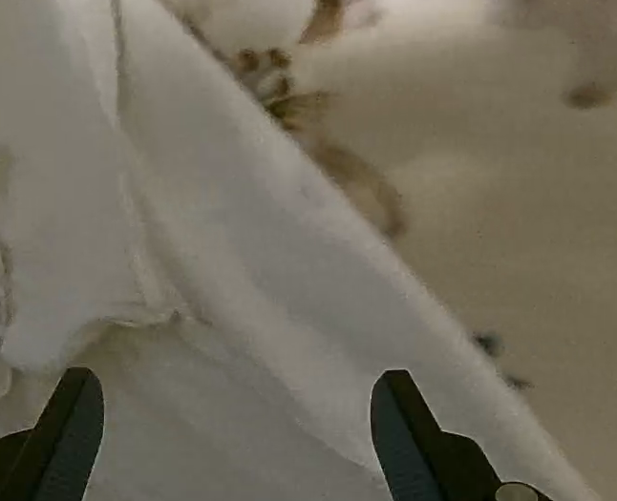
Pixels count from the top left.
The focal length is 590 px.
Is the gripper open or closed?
It's open
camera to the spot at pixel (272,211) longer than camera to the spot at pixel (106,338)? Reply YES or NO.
NO.
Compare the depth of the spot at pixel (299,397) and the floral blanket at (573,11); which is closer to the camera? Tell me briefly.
The floral blanket at (573,11) is closer.
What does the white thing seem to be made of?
Soft fabric
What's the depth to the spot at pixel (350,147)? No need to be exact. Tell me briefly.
Roughly 240 mm from the viewpoint.
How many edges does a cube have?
A cube has twelve edges.
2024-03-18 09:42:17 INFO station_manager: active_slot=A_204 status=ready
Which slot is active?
A_204
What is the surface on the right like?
It is a pale, cream-coloured surface with a brown and dark floral-looking pattern.
